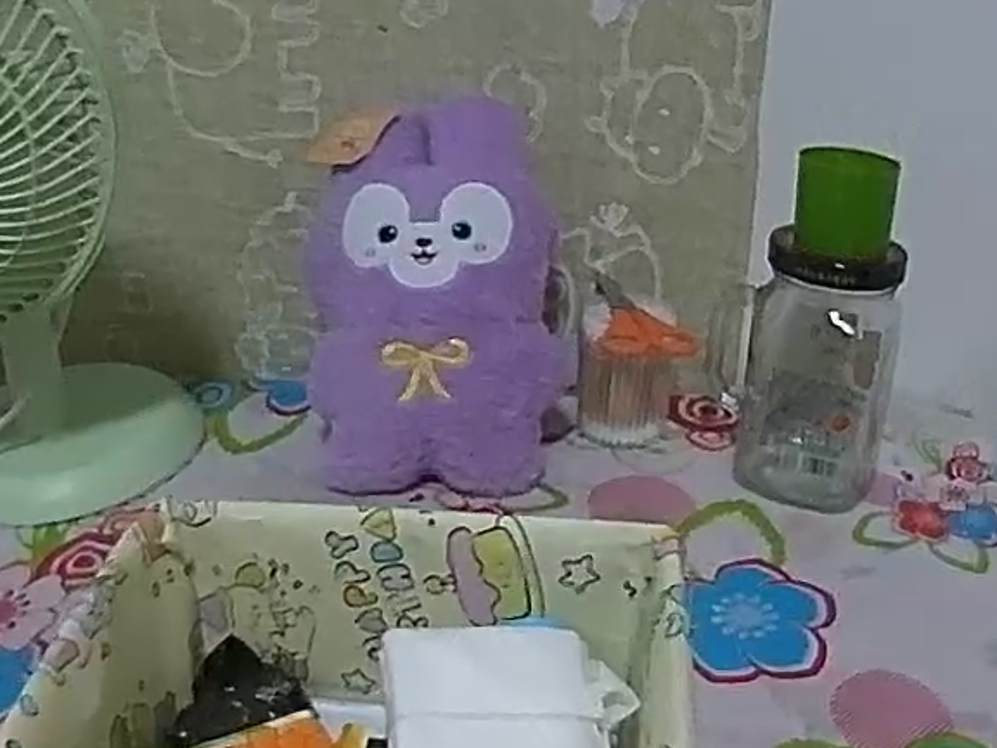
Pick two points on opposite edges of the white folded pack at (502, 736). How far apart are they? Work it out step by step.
Physical size ≈ 6.9 cm
Edges: (386, 739), (611, 735)
Size in the image = √((611 - 386)² + (739 - 735)²) = 225 px
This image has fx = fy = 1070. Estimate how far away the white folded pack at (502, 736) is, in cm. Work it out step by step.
Distance = focal length × physical size / size in the image = 1070 × 6.9 / 225 = 32.8 cm
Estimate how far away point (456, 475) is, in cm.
56.6
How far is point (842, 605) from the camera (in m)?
0.497
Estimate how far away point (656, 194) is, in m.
0.627
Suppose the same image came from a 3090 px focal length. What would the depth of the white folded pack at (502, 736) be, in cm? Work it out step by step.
Distance = focal length × physical size / size in the image = 3090 × 6.9 / 225 = 94.8 cm
